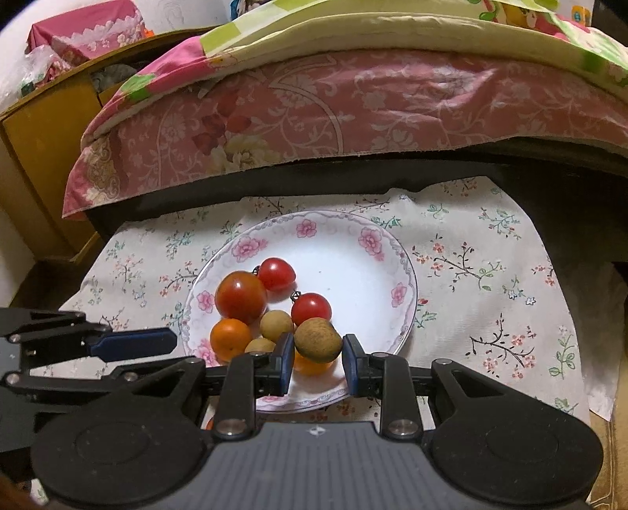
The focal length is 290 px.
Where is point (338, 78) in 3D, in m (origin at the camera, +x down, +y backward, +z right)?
(-0.196, -0.248, 0.021)

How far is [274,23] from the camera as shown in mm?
230

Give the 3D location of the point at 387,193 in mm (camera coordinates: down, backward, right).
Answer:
(-87, -311, 78)

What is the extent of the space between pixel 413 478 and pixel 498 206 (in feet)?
0.988

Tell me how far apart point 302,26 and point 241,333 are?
293 millimetres

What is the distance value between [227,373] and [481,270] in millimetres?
220

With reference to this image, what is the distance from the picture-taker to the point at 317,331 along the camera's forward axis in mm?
141

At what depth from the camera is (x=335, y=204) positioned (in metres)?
0.321

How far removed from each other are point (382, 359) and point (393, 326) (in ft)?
0.299

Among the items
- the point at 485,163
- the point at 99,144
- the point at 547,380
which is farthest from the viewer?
the point at 99,144

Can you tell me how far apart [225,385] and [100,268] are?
40.4cm

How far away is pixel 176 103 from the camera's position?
29.2cm

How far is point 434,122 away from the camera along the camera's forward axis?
0.244 meters

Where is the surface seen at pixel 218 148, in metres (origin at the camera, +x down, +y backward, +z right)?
(-0.147, -0.310, -0.118)

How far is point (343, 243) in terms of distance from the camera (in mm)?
262

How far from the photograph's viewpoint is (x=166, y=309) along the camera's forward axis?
27.3cm

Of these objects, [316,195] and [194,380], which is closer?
[194,380]

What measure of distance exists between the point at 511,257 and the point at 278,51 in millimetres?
308

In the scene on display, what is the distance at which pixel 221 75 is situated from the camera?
0.263 m

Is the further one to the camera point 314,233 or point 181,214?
point 181,214

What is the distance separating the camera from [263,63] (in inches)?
10.08

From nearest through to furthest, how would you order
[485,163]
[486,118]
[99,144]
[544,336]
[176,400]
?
[176,400] → [544,336] → [486,118] → [485,163] → [99,144]

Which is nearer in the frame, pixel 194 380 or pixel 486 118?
pixel 194 380
